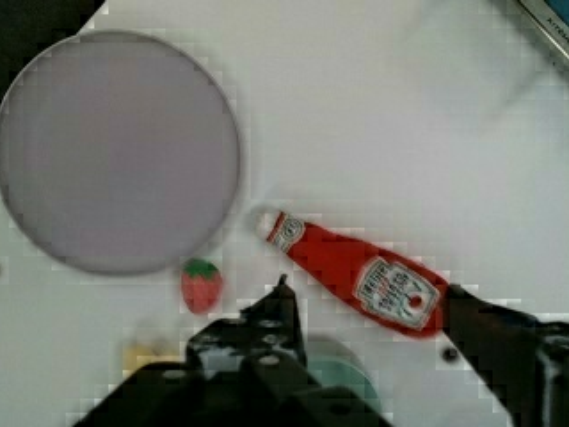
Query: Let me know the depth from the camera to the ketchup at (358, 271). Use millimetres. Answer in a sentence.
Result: The ketchup at (358, 271) appears at a camera distance of 526 mm.
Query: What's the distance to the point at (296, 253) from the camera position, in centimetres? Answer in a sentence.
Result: In camera coordinates, the point at (296, 253) has a depth of 54.8 cm.
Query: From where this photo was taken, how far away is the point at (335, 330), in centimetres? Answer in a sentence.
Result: Seen from the camera, the point at (335, 330) lies at a depth of 57.1 cm.
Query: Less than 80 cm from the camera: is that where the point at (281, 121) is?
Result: yes
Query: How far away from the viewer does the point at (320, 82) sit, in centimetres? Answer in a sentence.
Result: Seen from the camera, the point at (320, 82) lies at a depth of 58.1 cm.
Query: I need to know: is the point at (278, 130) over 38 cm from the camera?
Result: yes
